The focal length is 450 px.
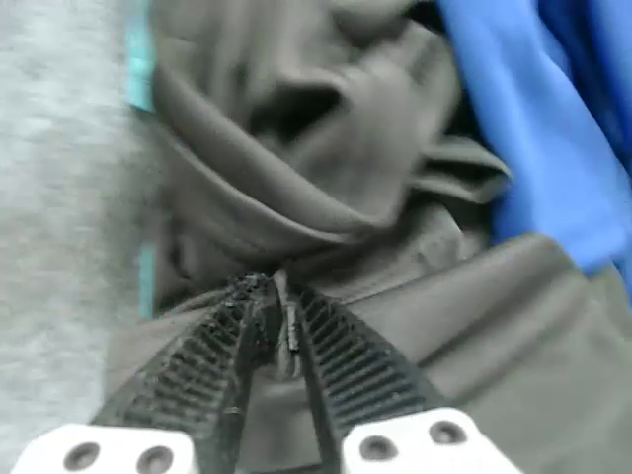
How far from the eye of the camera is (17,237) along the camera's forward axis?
0.15m

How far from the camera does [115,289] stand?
0.16 m

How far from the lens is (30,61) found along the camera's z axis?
17.9cm

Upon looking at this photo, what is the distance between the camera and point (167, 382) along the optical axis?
9.0 centimetres

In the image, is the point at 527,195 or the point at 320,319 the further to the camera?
the point at 527,195

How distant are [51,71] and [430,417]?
18.7cm

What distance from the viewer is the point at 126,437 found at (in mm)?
73

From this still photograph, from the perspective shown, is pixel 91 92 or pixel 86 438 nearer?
pixel 86 438

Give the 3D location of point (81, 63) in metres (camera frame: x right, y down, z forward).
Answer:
(-0.094, -0.068, 0.185)

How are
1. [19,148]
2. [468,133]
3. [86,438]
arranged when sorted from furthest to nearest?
[19,148] > [468,133] > [86,438]

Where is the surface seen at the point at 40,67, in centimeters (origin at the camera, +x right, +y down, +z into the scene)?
(-10.7, -6.5, 17.9)

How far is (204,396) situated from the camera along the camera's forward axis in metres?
0.09

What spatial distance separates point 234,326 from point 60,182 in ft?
0.33

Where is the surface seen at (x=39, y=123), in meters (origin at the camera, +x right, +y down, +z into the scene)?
(-0.103, -0.040, 0.171)

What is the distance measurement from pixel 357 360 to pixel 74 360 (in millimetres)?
99

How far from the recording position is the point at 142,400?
0.09 metres

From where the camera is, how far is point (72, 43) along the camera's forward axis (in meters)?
0.19

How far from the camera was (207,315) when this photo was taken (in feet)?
0.36

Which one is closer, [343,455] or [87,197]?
[343,455]

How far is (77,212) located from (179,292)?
0.185 ft

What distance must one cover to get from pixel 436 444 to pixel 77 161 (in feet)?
0.51

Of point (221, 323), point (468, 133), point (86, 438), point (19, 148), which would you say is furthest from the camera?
point (19, 148)

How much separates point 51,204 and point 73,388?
0.211 ft
